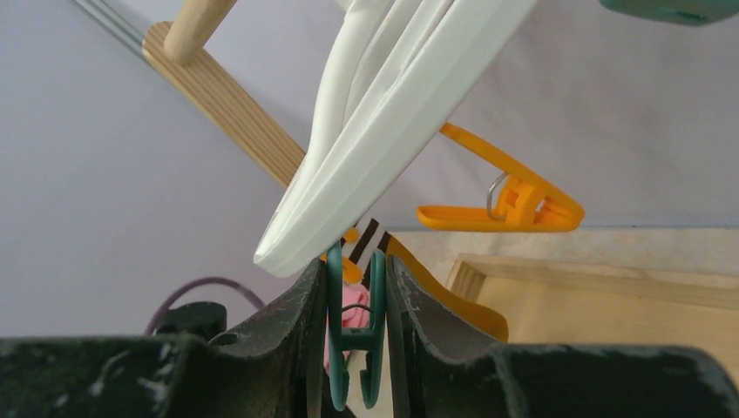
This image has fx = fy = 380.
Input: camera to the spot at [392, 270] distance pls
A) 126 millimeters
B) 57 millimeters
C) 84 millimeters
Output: A
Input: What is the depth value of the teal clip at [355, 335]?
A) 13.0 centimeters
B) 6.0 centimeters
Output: A
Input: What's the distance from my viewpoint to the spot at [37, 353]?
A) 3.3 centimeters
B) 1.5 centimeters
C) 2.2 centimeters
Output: A
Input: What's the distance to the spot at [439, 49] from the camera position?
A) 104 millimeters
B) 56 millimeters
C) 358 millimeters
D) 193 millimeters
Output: A
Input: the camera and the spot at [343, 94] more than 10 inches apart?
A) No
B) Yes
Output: A
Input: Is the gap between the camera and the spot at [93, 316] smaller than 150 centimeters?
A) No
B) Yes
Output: B
